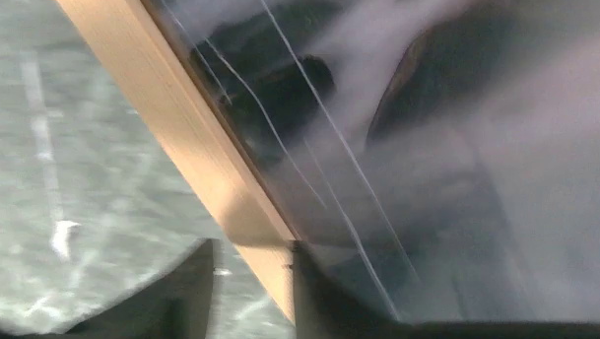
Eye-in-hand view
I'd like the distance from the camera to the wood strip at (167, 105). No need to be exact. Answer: 12 cm
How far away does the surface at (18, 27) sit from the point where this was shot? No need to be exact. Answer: 15 cm
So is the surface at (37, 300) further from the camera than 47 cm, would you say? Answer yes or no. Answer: no
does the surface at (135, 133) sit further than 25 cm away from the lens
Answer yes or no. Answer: no
